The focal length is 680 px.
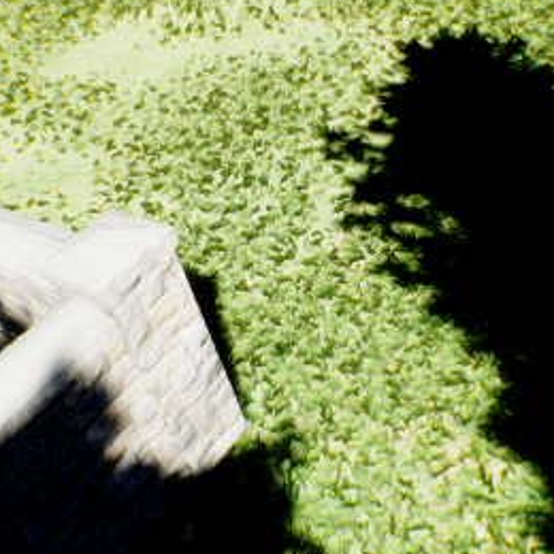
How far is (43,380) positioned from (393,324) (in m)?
2.58

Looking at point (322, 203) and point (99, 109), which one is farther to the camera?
point (99, 109)

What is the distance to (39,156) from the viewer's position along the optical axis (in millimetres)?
7018

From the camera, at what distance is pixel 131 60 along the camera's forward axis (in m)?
8.53

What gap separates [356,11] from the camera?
815 centimetres

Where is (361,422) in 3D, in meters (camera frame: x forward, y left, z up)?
(4.10, -0.49, -0.84)

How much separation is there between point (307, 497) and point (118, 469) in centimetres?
107

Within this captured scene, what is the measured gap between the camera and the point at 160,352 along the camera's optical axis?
10.4 ft

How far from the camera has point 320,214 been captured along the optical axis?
222 inches

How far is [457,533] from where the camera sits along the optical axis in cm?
348

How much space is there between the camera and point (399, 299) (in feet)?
15.7

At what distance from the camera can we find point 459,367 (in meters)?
4.30

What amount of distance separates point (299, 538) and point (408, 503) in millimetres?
606

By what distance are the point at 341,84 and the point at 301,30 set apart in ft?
4.93

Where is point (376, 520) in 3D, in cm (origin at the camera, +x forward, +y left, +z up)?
(365, -51, -123)

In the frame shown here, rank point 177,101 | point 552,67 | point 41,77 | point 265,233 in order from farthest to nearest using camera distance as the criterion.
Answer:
1. point 41,77
2. point 177,101
3. point 552,67
4. point 265,233

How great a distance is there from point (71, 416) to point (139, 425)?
1.36 feet

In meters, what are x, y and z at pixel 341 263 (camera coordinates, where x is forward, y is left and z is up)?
(5.09, -0.48, 0.12)

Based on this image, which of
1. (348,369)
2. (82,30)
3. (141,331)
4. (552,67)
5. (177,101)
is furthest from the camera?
(82,30)

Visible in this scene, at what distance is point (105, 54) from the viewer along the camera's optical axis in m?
8.87

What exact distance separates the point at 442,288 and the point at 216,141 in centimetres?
293

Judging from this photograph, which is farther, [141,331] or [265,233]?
[265,233]

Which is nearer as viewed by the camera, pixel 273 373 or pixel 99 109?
pixel 273 373
